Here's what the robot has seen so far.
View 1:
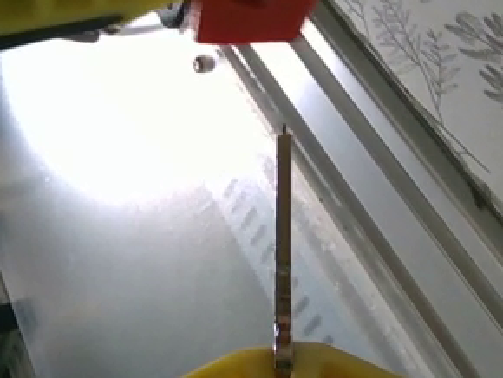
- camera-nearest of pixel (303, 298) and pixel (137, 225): pixel (303, 298)
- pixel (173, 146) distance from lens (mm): 419
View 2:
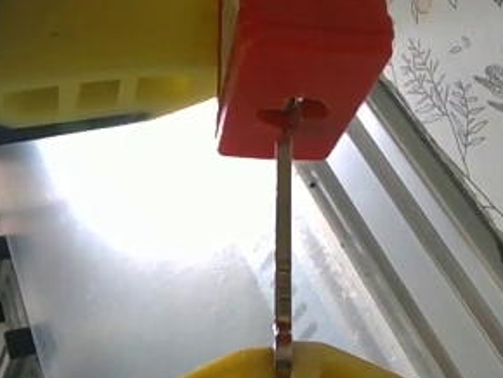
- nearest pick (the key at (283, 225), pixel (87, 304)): key at (283, 225)
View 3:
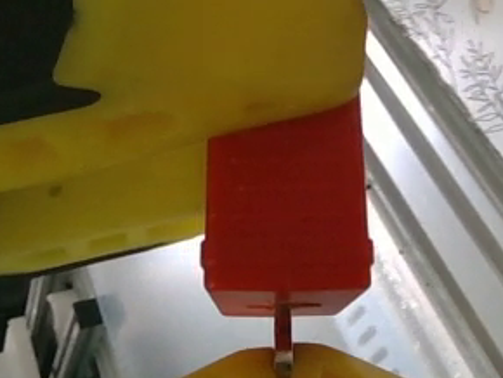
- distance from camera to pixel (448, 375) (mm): 288
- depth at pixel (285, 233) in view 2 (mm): 97
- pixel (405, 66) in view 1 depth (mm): 266
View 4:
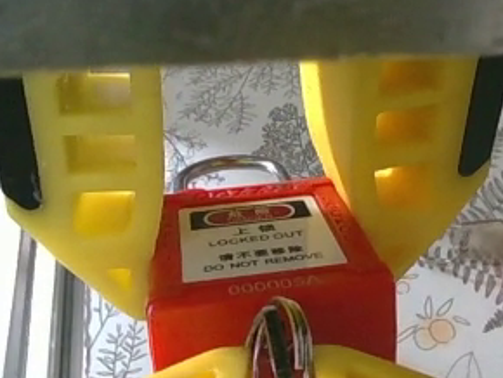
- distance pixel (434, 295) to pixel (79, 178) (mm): 214
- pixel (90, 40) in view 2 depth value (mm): 115
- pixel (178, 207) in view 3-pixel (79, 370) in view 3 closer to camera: pixel (178, 207) in view 3
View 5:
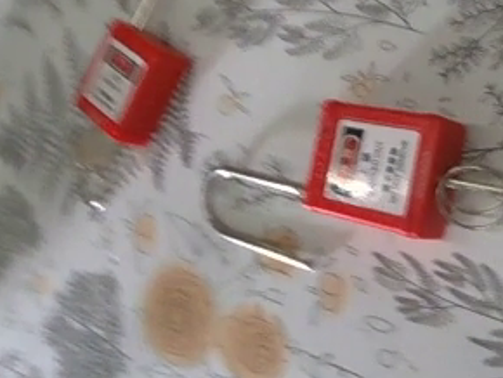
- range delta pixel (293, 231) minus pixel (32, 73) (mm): -114
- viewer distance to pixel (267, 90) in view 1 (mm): 339
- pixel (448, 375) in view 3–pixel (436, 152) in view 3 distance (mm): 94
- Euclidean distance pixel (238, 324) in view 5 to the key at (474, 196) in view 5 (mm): 106
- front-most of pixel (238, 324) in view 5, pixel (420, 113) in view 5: pixel (420, 113) in view 5
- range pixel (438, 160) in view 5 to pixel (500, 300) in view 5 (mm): 47
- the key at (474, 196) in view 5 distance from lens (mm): 217
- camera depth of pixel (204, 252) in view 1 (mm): 408
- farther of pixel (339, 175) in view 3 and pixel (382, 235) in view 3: pixel (382, 235) in view 3
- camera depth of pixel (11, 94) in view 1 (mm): 651
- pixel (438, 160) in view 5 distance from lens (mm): 207
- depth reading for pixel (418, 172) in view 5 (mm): 207
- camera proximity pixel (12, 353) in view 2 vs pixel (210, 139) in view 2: pixel (210, 139) in view 2
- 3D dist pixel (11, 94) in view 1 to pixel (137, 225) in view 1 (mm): 262
